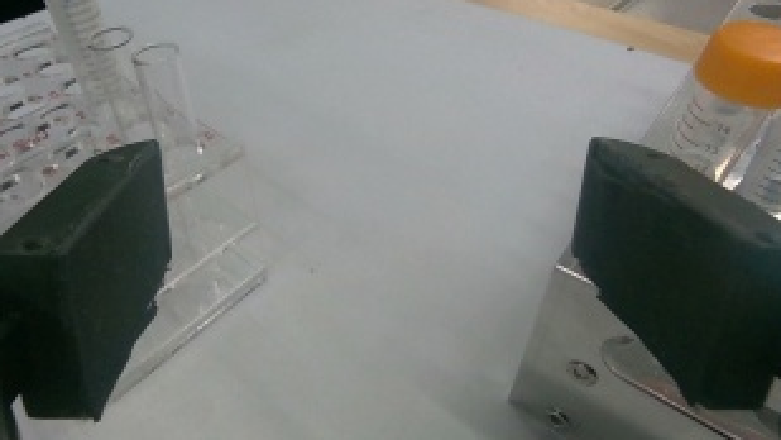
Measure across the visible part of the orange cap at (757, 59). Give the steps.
Actual size: about 1.9 cm
Endpoints: (736, 103), (774, 26)
Size in pixels = sqrt((774 - 736)^2 + (103 - 26)^2) = 86 px
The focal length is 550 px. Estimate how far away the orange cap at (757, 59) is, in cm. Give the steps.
Distance from the camera = focal length * actual size / size in pixels = 550 * 1.9 / 86 = 12.2 cm
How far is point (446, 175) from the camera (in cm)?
28.5
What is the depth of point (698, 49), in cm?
41.3
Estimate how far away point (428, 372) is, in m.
0.20
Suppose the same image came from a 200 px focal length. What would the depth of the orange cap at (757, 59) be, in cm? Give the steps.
Distance from the camera = focal length * actual size / size in pixels = 200 * 1.9 / 86 = 4.4 cm
